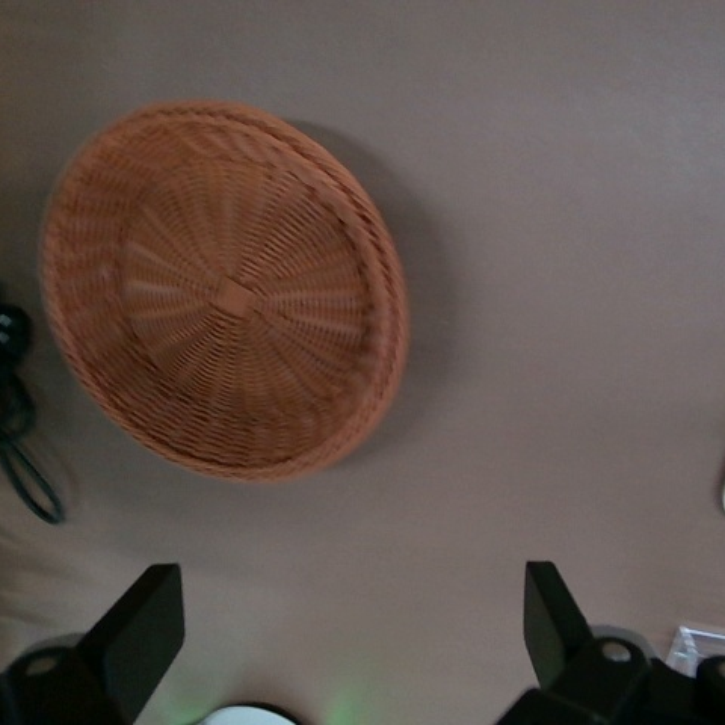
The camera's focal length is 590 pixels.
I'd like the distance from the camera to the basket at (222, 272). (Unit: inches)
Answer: 18.6 inches from the camera.
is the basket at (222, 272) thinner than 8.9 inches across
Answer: Nope.
